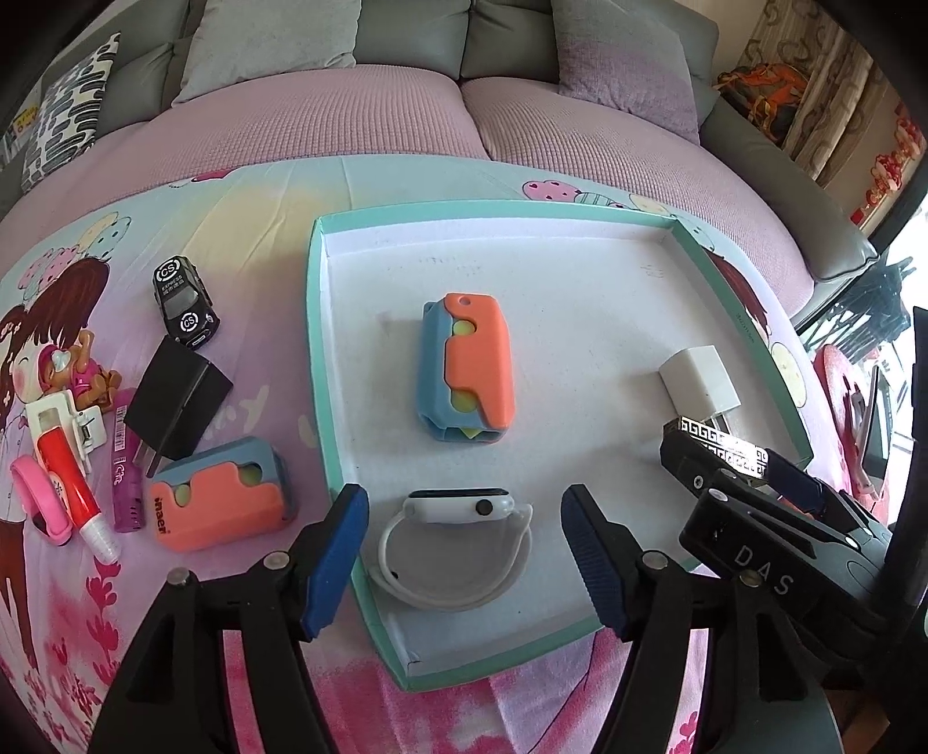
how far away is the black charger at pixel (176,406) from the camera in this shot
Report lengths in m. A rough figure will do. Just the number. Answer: 0.12
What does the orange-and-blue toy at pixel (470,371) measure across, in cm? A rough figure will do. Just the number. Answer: 4
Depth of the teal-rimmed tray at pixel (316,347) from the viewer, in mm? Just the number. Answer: 140
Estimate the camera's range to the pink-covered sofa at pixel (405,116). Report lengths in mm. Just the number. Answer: 336
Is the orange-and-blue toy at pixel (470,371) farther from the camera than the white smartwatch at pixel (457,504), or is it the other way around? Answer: orange-and-blue toy
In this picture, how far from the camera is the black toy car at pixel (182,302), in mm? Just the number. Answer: 148
